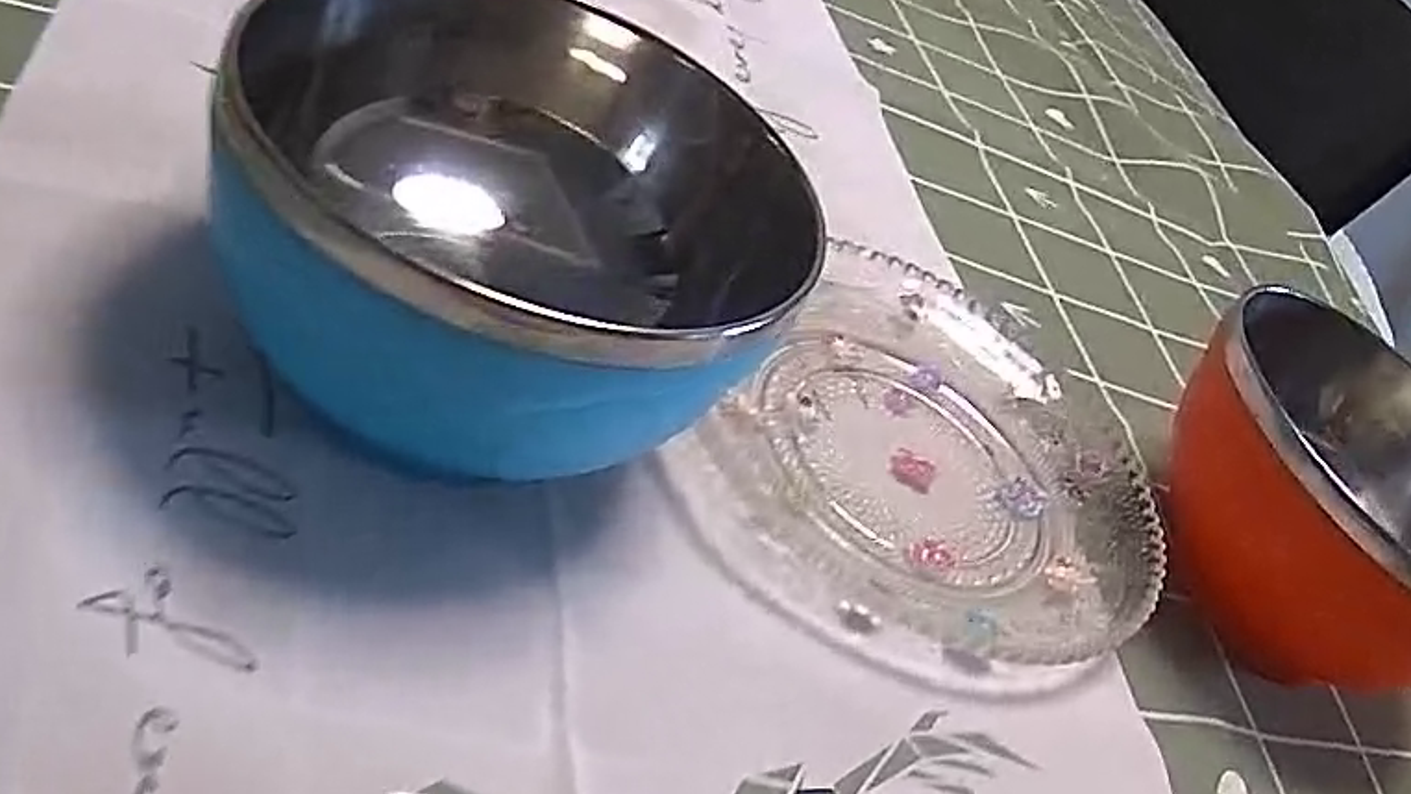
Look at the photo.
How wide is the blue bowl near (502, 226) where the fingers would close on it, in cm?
around 10.9 centimetres
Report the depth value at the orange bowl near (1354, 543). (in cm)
around 30.4 centimetres
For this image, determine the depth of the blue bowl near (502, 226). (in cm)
around 28.8 centimetres
